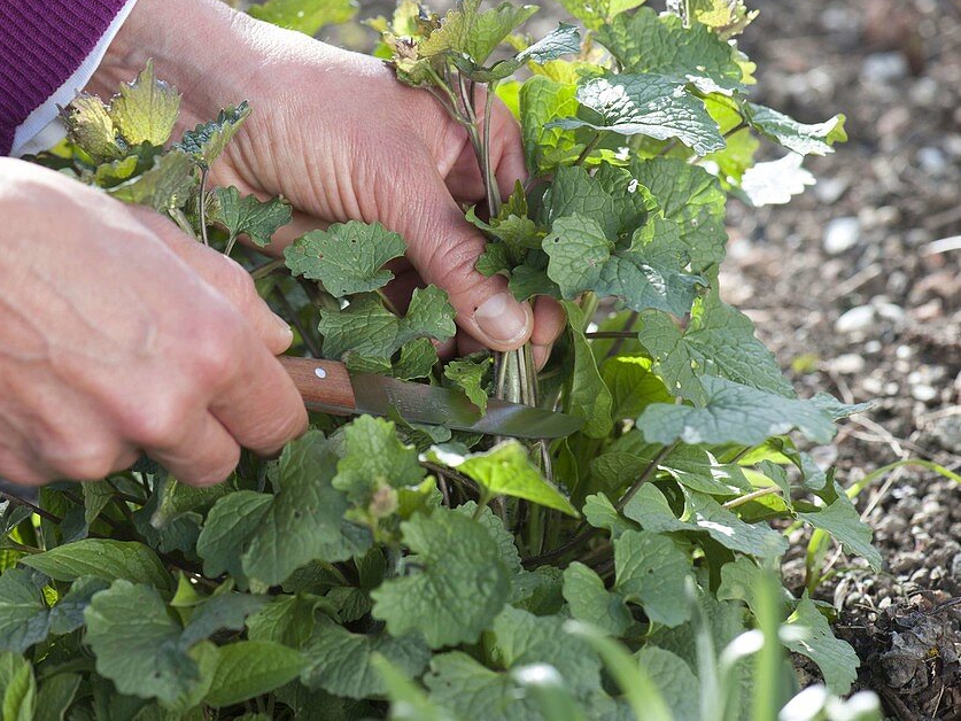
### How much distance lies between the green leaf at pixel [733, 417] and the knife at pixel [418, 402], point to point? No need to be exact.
The green leaf at pixel [733, 417] and the knife at pixel [418, 402] are 13 cm apart.

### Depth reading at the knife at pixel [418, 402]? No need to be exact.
In camera coordinates, the knife at pixel [418, 402] has a depth of 73 cm.

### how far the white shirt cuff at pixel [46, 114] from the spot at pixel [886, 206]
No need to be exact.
The direct distance between the white shirt cuff at pixel [46, 114] and the spot at pixel [886, 206] works out to 53 cm.

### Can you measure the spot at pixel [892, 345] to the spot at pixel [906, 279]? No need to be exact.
The Euclidean distance from the spot at pixel [892, 345] to the spot at pixel [906, 279] measures 7 cm.

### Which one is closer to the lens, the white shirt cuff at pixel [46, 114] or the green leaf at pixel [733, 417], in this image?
Comparing the white shirt cuff at pixel [46, 114] with the green leaf at pixel [733, 417], the nearer to the camera is the green leaf.

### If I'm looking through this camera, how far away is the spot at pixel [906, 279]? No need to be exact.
The distance between the lens and the spot at pixel [906, 279] is 101 cm.

